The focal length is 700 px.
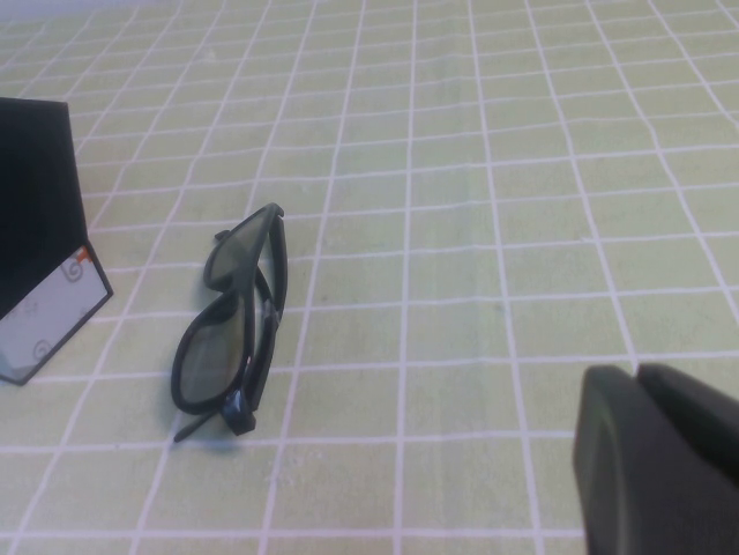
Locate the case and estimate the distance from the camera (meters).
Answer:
(45, 312), 0.338 meters

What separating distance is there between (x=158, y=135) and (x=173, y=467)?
0.288 metres

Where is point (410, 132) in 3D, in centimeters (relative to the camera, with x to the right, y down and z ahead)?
(2.8, -10.3, 45.4)

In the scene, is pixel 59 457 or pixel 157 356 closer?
pixel 59 457

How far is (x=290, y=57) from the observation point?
57.0cm

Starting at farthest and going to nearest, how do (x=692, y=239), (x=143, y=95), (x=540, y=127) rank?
(x=143, y=95) → (x=540, y=127) → (x=692, y=239)

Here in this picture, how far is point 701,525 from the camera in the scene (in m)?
0.070

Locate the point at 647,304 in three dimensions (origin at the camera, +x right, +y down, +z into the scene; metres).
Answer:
(0.124, 0.005, 0.313)

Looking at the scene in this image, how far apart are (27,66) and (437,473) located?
22.25 inches

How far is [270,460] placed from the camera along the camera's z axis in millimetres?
278

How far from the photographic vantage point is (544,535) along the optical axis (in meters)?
0.240

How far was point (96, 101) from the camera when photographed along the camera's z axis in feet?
1.822

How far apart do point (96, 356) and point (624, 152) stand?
30.5 centimetres

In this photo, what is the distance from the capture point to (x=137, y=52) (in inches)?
24.43

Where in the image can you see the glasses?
(230, 328)

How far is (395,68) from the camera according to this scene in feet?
1.727

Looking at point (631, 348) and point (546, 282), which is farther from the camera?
point (546, 282)

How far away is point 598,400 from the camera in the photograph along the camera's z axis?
0.353 ft

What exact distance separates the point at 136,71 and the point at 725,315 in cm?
49.2
